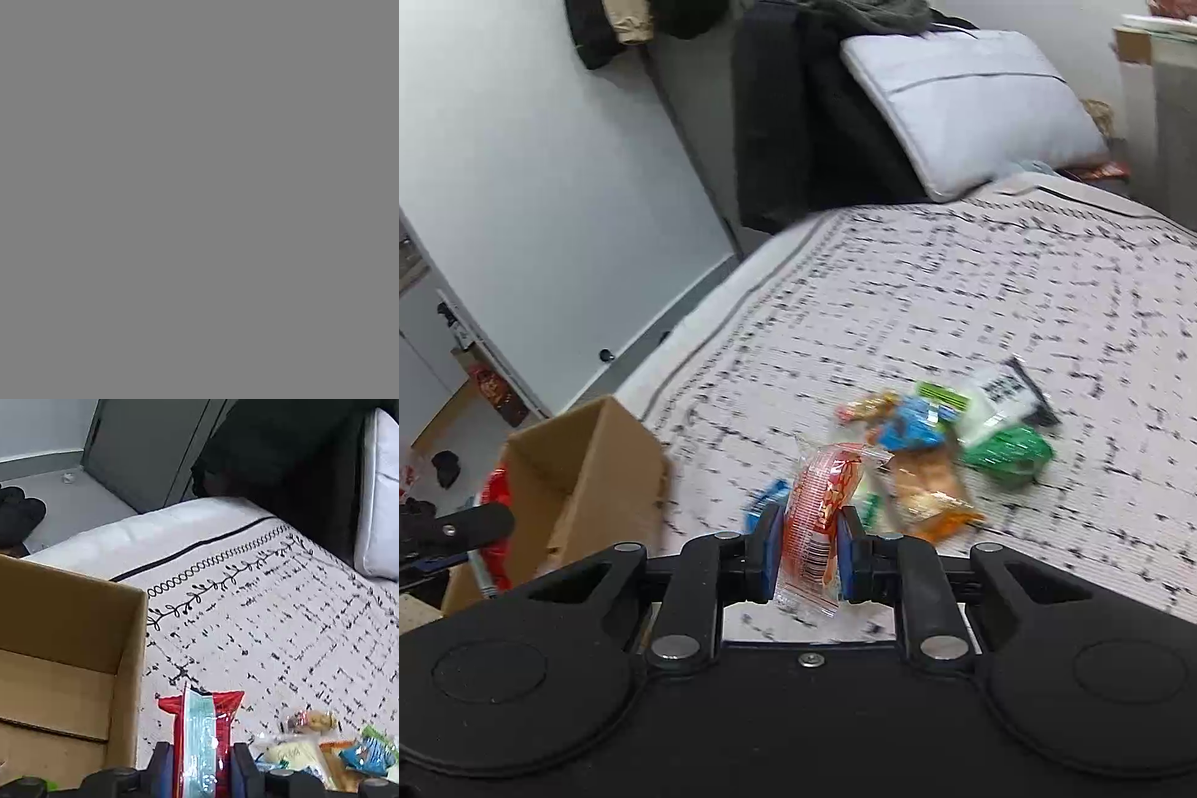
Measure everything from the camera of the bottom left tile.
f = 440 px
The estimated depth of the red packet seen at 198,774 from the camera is 12.3 cm.
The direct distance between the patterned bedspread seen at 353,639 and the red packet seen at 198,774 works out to 44.4 cm.
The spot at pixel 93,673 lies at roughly 34.5 cm from the camera.
